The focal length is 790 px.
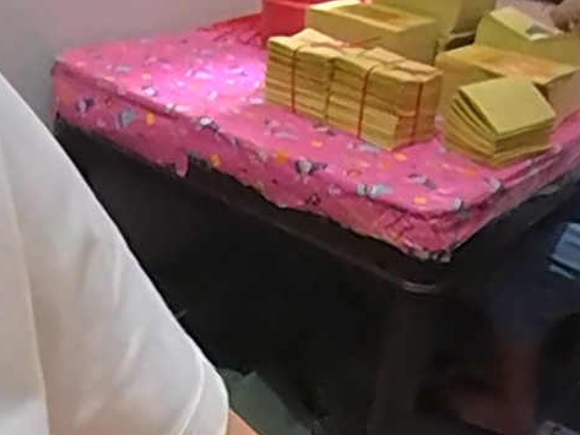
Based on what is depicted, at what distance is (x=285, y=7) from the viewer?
183.7 cm

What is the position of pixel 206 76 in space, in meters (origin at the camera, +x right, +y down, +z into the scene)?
(-0.184, -0.312, 1.736)

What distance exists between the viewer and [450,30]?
170.1 cm

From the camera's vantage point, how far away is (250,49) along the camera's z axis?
6.272 feet

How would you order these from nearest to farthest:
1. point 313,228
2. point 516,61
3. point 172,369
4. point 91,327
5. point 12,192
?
point 12,192 → point 91,327 → point 172,369 → point 313,228 → point 516,61

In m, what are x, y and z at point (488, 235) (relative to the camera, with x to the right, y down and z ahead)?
(0.459, 0.042, 1.818)

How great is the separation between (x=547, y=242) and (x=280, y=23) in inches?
30.96

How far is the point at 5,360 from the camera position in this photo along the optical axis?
19.5cm

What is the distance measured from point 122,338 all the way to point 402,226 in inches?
40.22

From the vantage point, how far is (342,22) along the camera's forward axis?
1645 millimetres

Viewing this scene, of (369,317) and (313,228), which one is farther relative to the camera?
(369,317)

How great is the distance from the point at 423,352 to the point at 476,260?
15.51 inches

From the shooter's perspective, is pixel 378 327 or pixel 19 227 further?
pixel 378 327

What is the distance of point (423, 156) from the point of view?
4.556 feet

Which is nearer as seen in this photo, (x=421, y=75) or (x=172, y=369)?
(x=172, y=369)

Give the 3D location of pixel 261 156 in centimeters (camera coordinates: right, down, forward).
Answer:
(-5.0, -10.9, 139.4)

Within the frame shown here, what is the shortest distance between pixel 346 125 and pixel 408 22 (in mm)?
295

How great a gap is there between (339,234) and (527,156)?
1.255 feet

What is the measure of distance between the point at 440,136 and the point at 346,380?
58.8cm

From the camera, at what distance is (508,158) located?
4.560 feet

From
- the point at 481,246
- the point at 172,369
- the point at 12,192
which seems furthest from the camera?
the point at 481,246

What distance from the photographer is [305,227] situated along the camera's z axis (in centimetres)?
139.6

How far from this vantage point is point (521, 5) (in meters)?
2.049
